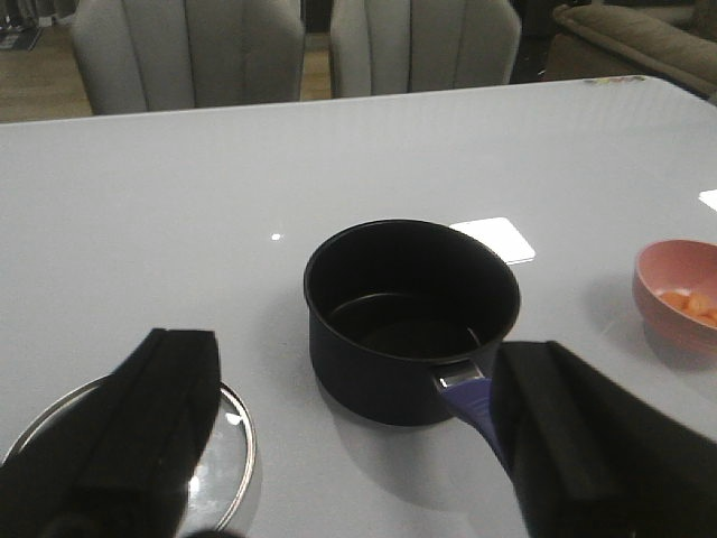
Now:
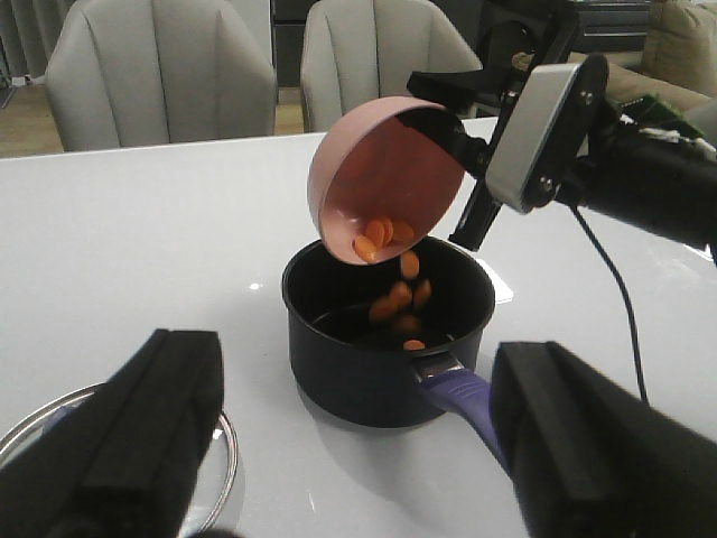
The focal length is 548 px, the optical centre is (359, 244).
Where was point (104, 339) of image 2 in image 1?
[130, 320]
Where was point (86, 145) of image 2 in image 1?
[112, 105]
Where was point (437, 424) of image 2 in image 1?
[453, 424]
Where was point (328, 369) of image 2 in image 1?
[347, 369]
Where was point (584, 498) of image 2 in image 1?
on the gripper
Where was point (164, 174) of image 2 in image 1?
[189, 142]
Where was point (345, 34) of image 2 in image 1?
out of view
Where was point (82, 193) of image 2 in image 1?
[108, 162]
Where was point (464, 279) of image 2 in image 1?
[488, 278]
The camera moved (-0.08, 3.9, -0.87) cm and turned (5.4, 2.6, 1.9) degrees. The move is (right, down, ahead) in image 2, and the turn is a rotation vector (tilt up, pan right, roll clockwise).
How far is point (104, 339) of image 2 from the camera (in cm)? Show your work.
In image 1: (130, 320)
Lens distortion: small
With the camera's turn undone = (130, 320) rotated by (-5.4, -2.6, -1.9) degrees = (99, 384)
Shift in y = 384 - 339 = 45 px
Pixels from centre = 384 - 244 = 140 px
Depth = (focal length × move down - pixels from centre × move ahead) / shift = (548 × 3.9 - 140 × (-0.87)) / 45 = (2137.2 - (-121.8)) / 45 = 2259 / 45 = 50.2 cm
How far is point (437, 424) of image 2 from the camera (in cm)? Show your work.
In image 1: (453, 424)
Lens distortion: small
With the camera's turn undone = (453, 424) rotated by (-5.4, -2.6, -1.9) degrees = (437, 479)
Shift in y = 479 - 424 = 55 px
Pixels from centre = 479 - 244 = 235 px
Depth = (focal length × move down - pixels from centre × move ahead) / shift = (548 × 3.9 - 235 × (-0.87)) / 55 = (2137.2 - (-204.45)) / 55 = 2341.65 / 55 = 42.6 cm
